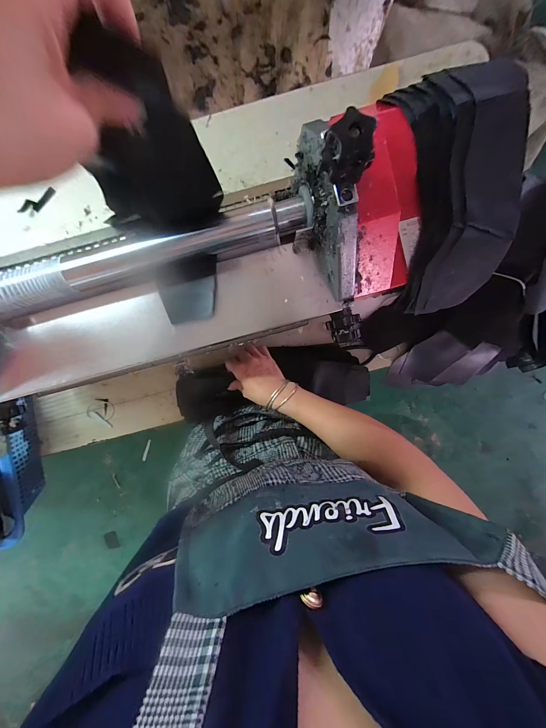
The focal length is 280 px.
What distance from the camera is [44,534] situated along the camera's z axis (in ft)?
5.112

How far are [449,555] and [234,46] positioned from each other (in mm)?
995

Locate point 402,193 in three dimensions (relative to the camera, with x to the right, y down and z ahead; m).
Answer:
(0.163, -0.216, 0.355)

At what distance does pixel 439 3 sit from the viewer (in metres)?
0.894

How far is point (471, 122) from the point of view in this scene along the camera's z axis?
12.13 inches

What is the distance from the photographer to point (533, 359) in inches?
20.35

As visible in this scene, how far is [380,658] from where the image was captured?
0.506 feet

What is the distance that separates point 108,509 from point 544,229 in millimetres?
1983

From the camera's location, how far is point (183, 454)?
0.459m

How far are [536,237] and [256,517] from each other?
591 millimetres

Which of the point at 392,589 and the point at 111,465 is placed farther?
the point at 111,465

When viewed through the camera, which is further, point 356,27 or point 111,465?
point 111,465

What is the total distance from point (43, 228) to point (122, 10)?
57.8 cm

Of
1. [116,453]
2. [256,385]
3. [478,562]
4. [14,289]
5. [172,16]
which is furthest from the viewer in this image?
[116,453]

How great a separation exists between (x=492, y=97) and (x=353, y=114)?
0.217m

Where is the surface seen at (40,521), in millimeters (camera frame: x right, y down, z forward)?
(-1275, 868, 1538)

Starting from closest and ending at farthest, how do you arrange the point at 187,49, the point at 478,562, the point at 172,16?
the point at 478,562
the point at 172,16
the point at 187,49

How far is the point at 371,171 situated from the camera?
28.8 centimetres

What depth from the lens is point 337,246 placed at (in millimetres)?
300

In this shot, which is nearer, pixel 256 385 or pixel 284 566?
pixel 284 566

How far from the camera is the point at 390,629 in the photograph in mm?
163

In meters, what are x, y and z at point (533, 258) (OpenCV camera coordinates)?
(0.425, -0.172, 0.457)

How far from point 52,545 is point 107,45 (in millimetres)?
2181
